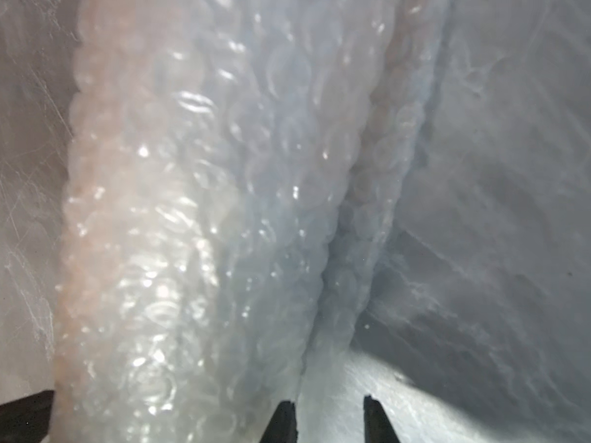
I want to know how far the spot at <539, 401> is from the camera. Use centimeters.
roughly 8.3 cm
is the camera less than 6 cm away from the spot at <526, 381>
nope
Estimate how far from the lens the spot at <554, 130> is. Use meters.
roughly 0.078 m
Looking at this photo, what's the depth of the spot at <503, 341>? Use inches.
roughly 3.4 in
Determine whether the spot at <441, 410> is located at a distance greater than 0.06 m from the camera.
yep
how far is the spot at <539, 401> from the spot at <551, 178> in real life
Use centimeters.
roughly 5.7 cm
